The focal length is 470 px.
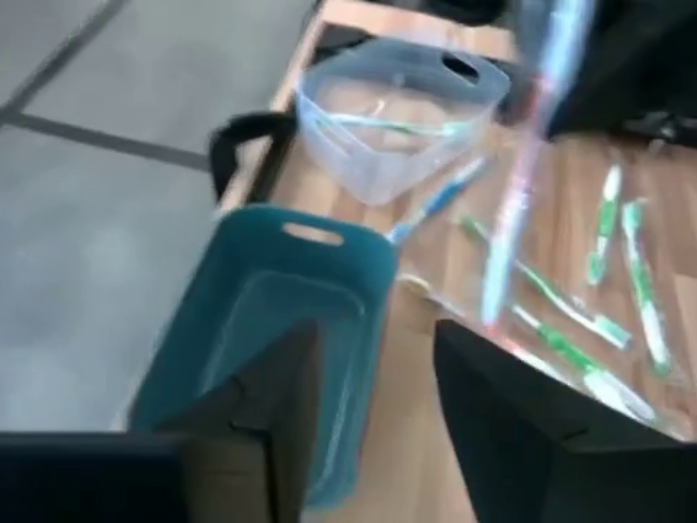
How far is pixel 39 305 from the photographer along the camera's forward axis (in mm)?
1283

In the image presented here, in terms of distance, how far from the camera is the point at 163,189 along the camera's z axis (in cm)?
156.2

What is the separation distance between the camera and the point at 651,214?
51.0 cm

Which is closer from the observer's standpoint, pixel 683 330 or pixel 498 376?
pixel 498 376

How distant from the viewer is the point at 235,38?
6.857 ft

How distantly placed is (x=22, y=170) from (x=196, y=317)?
160.0 cm

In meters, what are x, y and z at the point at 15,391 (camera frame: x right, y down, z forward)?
(-0.837, 0.326, 1.149)

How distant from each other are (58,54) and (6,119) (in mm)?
423

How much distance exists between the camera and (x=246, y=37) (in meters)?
2.096

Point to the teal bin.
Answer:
(275, 330)

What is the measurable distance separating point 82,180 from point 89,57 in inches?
28.25

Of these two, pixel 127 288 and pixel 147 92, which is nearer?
pixel 127 288

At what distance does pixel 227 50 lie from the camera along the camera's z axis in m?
2.035

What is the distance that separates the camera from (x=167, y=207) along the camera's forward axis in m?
1.519

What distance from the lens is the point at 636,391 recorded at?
392mm

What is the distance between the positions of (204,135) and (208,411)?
5.906ft

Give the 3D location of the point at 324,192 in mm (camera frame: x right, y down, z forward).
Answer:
(-25, -71, 487)

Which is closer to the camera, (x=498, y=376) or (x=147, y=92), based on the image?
(x=498, y=376)
